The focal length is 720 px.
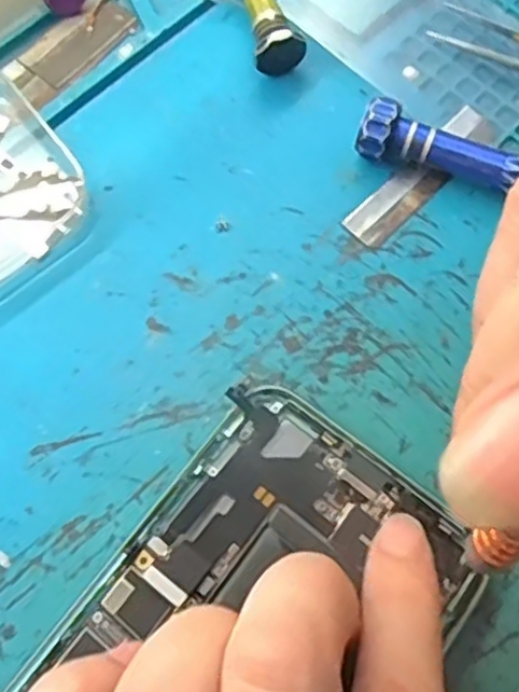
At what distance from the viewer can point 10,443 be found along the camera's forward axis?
7.71 inches

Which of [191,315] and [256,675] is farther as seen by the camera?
[191,315]

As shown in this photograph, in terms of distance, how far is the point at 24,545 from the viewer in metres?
0.19

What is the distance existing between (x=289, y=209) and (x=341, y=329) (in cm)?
4.1

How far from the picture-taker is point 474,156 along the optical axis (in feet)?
0.68

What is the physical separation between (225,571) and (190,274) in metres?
0.08

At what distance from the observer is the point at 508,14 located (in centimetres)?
23.4

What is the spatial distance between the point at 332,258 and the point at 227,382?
48 mm

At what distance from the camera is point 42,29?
0.24m

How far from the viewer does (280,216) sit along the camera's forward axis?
21.6cm

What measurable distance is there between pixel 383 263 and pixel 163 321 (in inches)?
2.60

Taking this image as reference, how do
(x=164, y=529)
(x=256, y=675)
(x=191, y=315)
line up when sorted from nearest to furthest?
1. (x=256, y=675)
2. (x=164, y=529)
3. (x=191, y=315)

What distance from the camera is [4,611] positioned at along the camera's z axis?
18.3cm

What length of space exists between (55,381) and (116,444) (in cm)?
2.6

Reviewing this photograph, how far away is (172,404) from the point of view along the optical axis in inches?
7.82

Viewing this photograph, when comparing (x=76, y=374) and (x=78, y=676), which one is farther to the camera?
(x=76, y=374)

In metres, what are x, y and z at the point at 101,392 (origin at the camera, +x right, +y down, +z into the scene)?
(-0.044, 0.013, 0.200)

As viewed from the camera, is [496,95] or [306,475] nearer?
[306,475]

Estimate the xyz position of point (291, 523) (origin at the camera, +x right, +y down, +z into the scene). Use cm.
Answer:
(0.8, 4.4, 18.4)

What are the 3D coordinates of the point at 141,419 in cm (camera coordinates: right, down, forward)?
(-3.2, 2.0, 19.7)

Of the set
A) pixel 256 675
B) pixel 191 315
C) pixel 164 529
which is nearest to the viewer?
pixel 256 675

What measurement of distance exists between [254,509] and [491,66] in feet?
0.52

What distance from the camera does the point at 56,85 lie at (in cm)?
23.4
